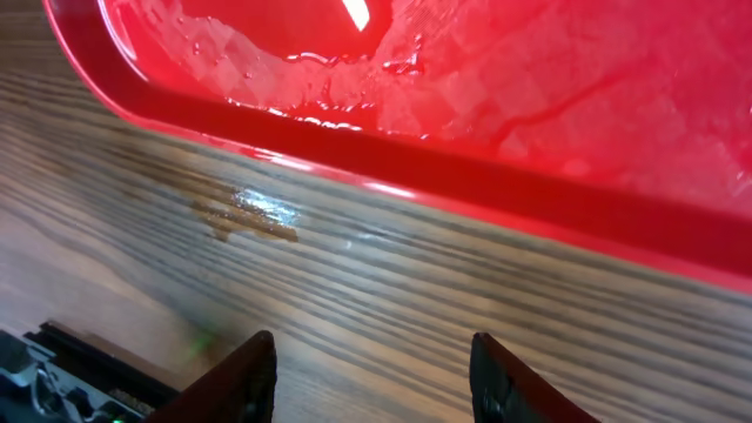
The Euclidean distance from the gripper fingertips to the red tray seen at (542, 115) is 3.3 inches.
